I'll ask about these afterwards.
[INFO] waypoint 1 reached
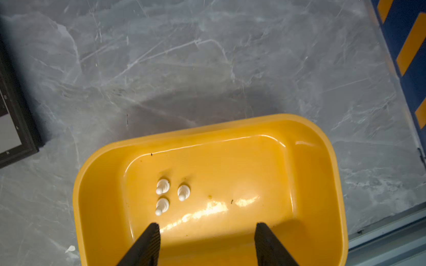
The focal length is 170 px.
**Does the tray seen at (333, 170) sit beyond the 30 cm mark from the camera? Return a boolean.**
false

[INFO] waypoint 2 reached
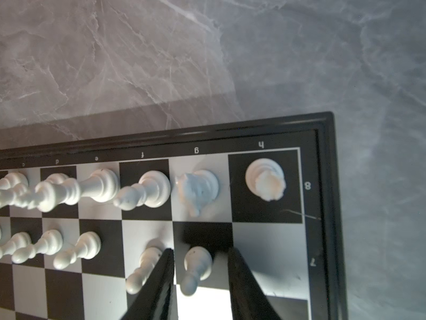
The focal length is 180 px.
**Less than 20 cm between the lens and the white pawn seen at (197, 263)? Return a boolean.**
true

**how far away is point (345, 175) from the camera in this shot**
10.8 cm

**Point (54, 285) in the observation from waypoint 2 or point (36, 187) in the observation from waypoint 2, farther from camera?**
point (54, 285) in the observation from waypoint 2

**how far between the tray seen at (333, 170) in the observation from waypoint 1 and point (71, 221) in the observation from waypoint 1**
30.5 cm

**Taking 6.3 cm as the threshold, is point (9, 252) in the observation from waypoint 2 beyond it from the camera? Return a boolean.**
true

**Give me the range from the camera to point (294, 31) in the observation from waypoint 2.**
11.0 cm

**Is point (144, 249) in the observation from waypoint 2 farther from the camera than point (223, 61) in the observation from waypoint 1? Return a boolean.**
false

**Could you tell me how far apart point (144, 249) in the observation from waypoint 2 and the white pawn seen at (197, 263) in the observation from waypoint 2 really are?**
3.8 cm

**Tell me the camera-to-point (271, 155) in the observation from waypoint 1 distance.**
22.2 cm

